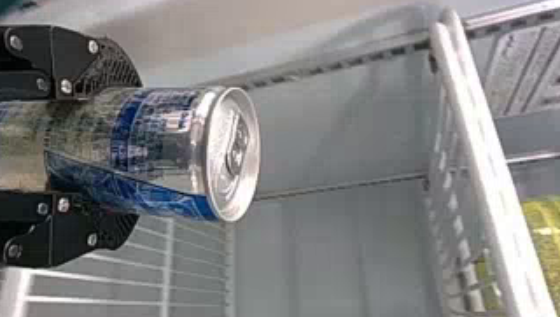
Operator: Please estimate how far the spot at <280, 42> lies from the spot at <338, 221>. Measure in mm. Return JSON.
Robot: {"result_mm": 350}
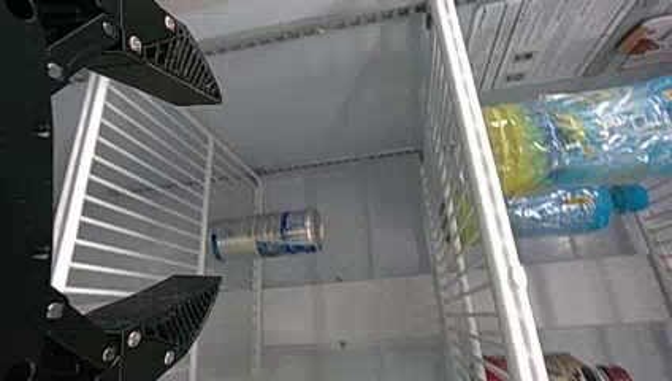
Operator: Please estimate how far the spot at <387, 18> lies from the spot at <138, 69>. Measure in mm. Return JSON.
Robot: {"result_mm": 232}
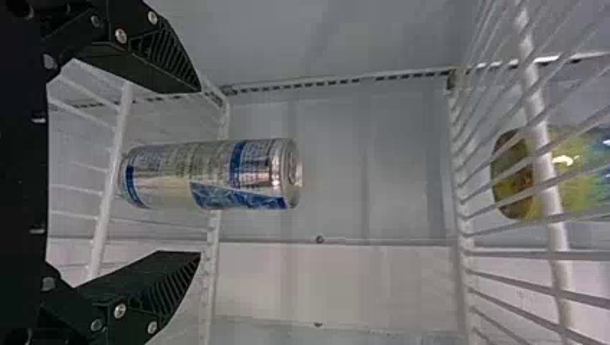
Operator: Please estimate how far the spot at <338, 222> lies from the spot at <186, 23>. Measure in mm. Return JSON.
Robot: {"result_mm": 263}
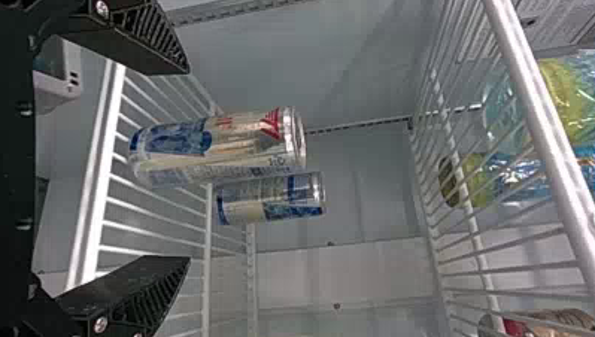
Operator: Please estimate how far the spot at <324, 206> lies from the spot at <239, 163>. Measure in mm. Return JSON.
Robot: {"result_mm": 168}
